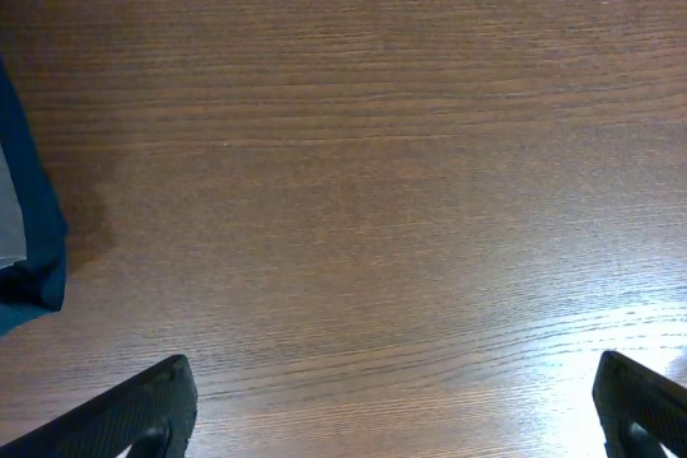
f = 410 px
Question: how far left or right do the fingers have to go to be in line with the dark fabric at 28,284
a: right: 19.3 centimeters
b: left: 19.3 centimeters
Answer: b

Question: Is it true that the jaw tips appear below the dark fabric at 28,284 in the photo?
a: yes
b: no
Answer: a

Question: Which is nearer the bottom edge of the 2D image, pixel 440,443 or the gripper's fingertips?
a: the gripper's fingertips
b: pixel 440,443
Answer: b

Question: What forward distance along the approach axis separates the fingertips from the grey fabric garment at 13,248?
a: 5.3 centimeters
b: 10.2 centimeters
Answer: b

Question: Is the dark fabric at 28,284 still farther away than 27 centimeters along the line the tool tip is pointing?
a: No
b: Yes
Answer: a

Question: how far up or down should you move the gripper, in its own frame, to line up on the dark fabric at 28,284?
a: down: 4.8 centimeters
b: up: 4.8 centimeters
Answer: a

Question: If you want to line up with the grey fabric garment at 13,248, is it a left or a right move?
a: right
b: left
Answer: b

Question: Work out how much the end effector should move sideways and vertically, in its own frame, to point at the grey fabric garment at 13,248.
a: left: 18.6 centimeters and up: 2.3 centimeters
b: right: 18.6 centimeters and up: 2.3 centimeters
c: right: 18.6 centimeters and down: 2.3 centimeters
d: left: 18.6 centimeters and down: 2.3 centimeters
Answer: d

